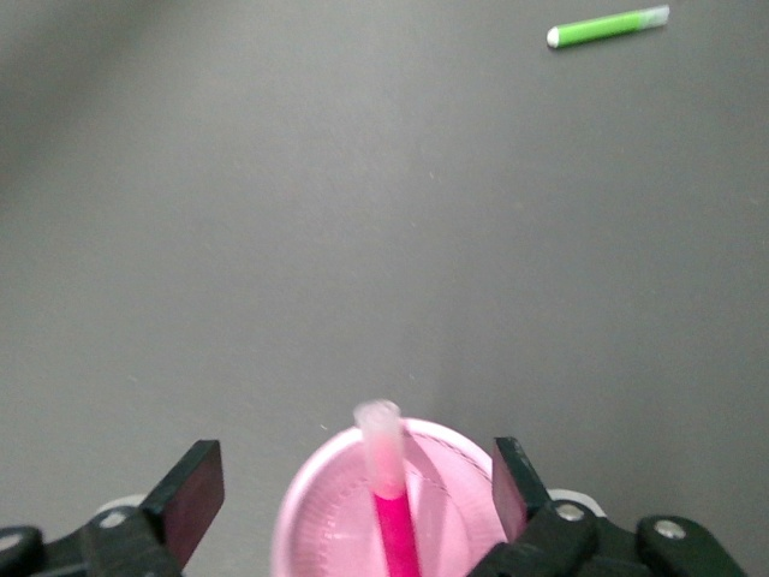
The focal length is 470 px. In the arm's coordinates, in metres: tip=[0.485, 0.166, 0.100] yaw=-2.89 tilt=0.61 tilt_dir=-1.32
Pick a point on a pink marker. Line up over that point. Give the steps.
Pink marker: at (377, 417)
Going straight down, the gripper lands at: (364, 482)
Gap right in the picture ≈ 0.006 m
Gap up in the picture ≈ 0.019 m
Picture right, in the arm's axes = (cos(yaw), sin(yaw)) = (cos(-2.89), sin(-2.89)) = (-0.969, -0.249)
Picture up, in the arm's axes = (-sin(yaw), cos(yaw)) = (0.249, -0.969)
Move = gap right × picture right + gap up × picture up = 0.006 × (-0.969, -0.249) + 0.019 × (0.249, -0.969) = (-0.001, -0.020) m
Goal = tip + move = (0.485, 0.166) + (-0.001, -0.020) = (0.484, 0.146) m
Length of the move = √((-0.001)² + (-0.020)²) = 0.02002 m
Lined up before moving (within 0.02 m)? 0.02002 ≥ 0.02, so no
